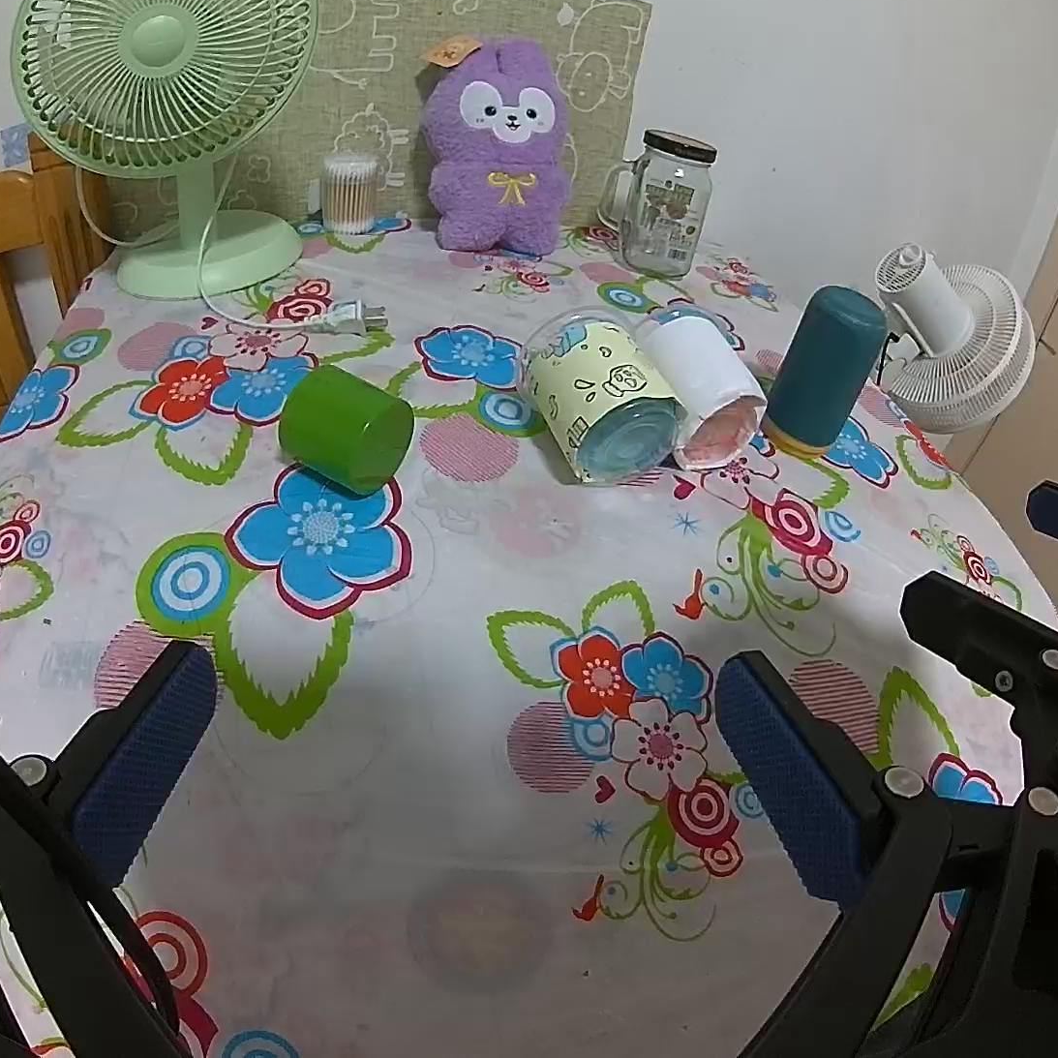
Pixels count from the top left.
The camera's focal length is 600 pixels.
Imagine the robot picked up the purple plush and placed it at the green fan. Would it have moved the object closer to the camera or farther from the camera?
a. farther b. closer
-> b
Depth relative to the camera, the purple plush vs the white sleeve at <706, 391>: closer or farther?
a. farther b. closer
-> a
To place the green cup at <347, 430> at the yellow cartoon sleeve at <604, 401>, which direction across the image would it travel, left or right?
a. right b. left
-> a
